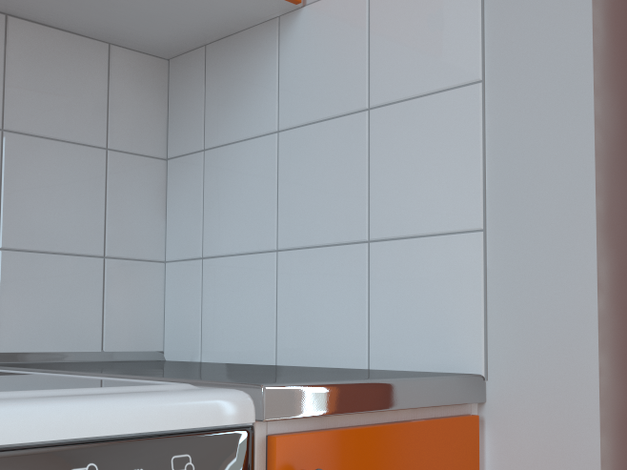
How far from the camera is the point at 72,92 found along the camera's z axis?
4.63 ft

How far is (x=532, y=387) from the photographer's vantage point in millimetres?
980

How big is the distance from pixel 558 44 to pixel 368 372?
1.48ft

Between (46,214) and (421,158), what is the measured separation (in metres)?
0.62

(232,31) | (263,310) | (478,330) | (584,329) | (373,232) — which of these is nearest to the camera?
(584,329)

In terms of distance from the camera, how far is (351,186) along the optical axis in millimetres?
1205

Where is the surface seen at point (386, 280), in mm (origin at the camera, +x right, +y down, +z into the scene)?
(98, 62, 1143)

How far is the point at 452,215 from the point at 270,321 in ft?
1.20

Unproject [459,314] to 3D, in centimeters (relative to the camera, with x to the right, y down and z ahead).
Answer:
(18, 10, 105)

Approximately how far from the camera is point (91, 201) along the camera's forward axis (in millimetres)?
1419

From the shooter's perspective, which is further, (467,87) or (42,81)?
(42,81)

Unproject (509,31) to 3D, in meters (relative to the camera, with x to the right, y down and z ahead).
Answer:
(0.24, -0.25, 1.05)

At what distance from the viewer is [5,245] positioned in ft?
4.28

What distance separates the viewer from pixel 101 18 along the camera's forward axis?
53.6 inches

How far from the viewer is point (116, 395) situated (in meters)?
0.68

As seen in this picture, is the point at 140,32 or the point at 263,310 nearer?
the point at 263,310

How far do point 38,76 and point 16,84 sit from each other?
0.14ft

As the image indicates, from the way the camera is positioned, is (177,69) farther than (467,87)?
Yes

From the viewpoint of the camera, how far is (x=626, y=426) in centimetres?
96

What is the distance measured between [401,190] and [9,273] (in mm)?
626

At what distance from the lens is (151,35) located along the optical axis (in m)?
1.44

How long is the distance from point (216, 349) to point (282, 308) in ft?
0.56

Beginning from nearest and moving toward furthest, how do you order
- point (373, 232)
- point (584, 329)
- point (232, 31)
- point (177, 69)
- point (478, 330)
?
point (584, 329), point (478, 330), point (373, 232), point (232, 31), point (177, 69)
